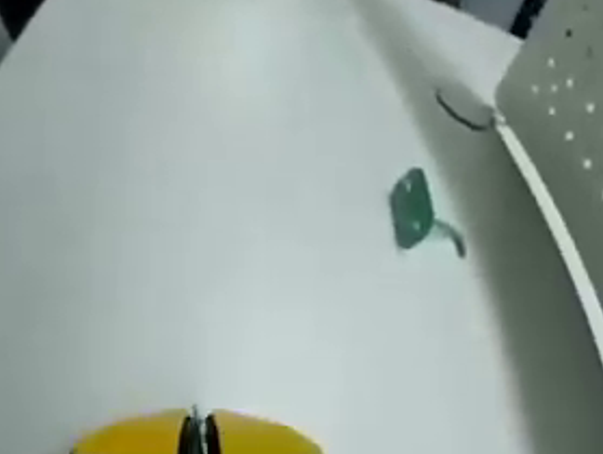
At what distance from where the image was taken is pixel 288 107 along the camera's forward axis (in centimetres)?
25.7

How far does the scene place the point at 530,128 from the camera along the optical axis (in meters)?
0.308

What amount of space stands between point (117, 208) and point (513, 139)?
0.303 metres

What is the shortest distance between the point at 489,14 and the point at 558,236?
2.087 metres

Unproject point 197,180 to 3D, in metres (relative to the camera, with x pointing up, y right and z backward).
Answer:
(0.021, -0.046, -0.198)

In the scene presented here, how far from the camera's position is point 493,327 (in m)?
0.207

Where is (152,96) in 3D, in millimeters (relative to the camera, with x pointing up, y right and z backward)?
(69, -77, -225)

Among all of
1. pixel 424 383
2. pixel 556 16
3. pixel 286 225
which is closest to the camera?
pixel 424 383

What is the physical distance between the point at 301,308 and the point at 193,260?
0.046 metres

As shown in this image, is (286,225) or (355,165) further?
(355,165)

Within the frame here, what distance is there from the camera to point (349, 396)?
6.31 inches

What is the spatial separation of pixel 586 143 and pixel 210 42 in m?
0.259

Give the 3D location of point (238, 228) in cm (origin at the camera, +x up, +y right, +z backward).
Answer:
(0.0, -2.6, -19.0)

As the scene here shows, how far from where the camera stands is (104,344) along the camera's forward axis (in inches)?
5.45

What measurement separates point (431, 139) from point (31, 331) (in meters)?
0.255

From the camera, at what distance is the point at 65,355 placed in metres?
0.131

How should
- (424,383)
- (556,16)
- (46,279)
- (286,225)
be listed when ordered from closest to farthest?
(46,279), (424,383), (286,225), (556,16)

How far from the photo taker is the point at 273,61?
0.285m

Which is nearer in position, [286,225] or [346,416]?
[346,416]

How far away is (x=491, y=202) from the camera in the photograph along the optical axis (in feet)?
0.891

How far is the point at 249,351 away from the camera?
0.517ft

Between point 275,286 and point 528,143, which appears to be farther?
point 528,143

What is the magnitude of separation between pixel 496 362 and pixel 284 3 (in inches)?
12.52
